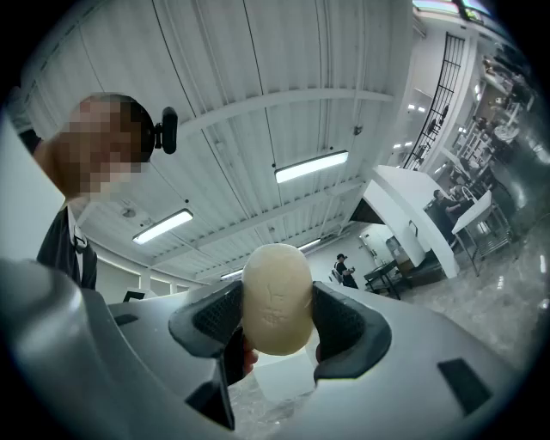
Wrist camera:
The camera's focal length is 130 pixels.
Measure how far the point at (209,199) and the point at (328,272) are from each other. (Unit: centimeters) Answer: Around 469.8 centimeters, point to point.
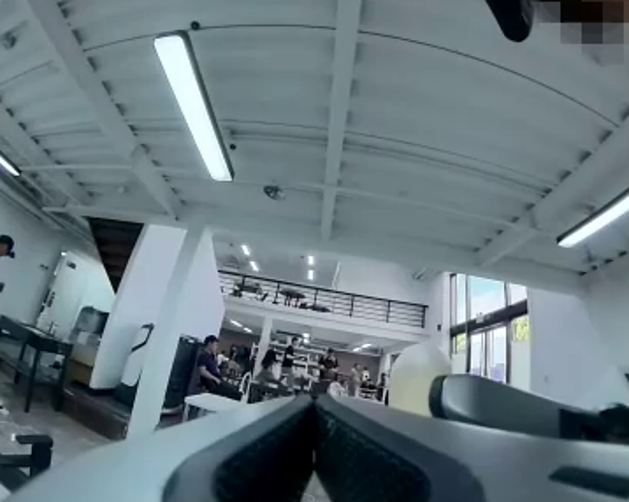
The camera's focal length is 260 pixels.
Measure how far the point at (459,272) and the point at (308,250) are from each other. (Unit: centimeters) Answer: Around 186.8 centimeters, point to point.
